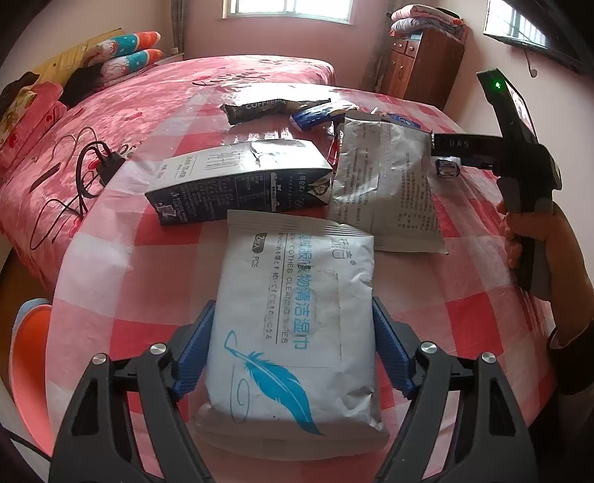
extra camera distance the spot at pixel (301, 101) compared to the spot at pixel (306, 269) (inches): 6.1
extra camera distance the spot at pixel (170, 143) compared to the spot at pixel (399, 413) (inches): 5.3
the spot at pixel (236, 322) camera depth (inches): 3.9
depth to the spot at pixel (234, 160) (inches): 6.0
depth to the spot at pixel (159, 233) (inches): 5.9
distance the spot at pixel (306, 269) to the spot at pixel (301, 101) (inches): 10.3
